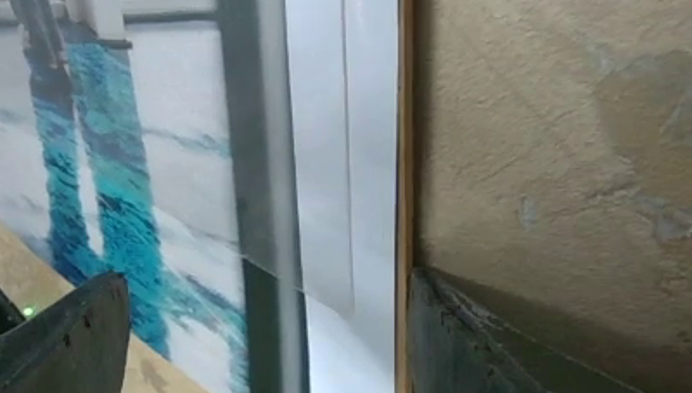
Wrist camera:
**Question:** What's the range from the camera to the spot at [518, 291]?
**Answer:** approx. 14.0 cm

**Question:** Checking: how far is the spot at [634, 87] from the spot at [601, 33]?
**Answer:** approx. 0.9 cm

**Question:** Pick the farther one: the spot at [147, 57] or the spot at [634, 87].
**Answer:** the spot at [147, 57]

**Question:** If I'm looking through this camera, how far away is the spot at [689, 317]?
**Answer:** approx. 12.0 cm

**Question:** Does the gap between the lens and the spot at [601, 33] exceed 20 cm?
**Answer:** nope

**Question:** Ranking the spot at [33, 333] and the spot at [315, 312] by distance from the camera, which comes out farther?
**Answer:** the spot at [315, 312]

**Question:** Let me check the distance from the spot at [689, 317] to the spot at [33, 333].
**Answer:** approx. 9.7 cm

